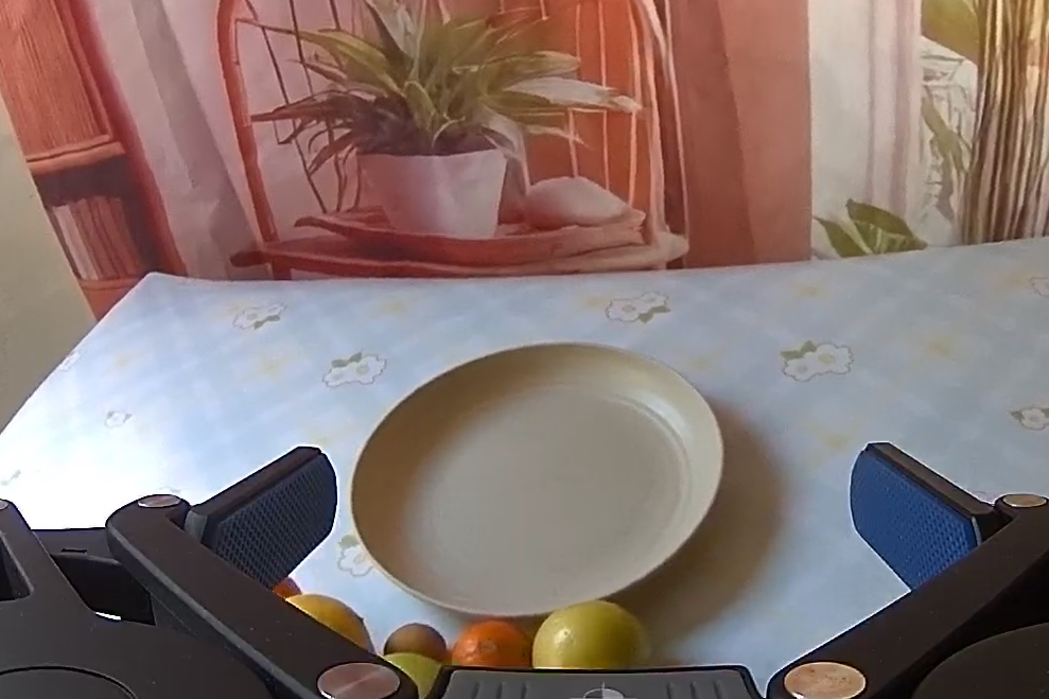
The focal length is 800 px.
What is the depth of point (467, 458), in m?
0.441
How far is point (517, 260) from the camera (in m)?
0.722
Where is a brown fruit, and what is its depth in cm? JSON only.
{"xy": [417, 638], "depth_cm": 31.8}
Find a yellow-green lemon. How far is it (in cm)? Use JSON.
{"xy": [590, 634], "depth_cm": 28.9}
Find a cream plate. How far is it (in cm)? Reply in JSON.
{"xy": [537, 473], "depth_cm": 42.6}
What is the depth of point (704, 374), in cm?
48.5
